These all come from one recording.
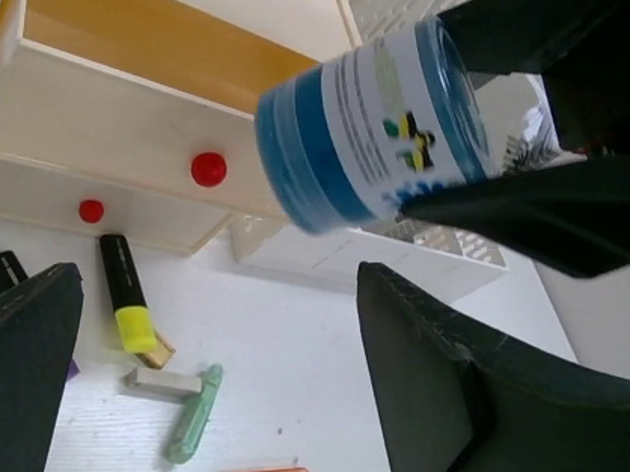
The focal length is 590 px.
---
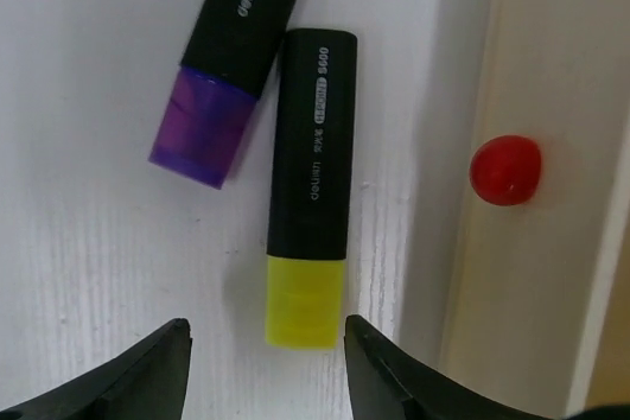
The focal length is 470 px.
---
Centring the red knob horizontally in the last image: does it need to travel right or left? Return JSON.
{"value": "left"}
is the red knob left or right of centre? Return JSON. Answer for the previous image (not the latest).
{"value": "left"}
